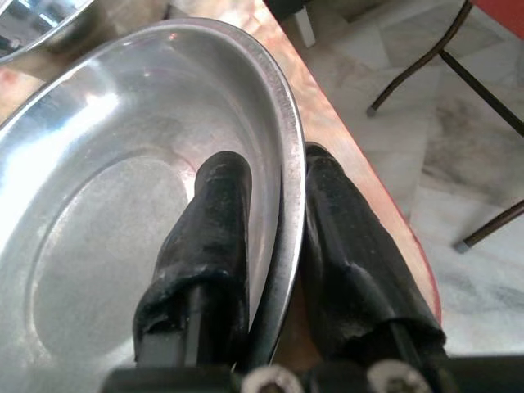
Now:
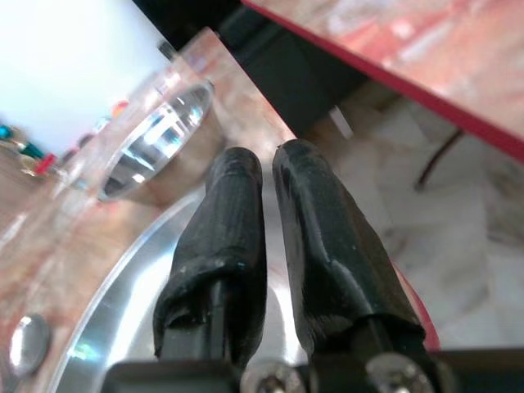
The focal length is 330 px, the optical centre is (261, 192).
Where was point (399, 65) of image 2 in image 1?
out of view
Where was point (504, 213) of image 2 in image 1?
[442, 149]
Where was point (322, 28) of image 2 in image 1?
out of view
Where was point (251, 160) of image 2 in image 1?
on the gripper
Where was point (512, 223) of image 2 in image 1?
[446, 160]
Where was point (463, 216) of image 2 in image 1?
[405, 147]
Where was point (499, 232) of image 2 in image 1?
[432, 167]
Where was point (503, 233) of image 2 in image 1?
[436, 168]
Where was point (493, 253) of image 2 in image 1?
[423, 185]
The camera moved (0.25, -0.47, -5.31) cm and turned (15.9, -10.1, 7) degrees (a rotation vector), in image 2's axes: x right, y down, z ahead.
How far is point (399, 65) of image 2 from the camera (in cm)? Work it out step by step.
Same point in image 1: out of view, so can't triangulate
Estimated depth ~ 17.6 cm
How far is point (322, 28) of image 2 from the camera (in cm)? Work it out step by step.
Same point in image 1: out of view, so can't triangulate
Estimated depth ~ 27.9 cm
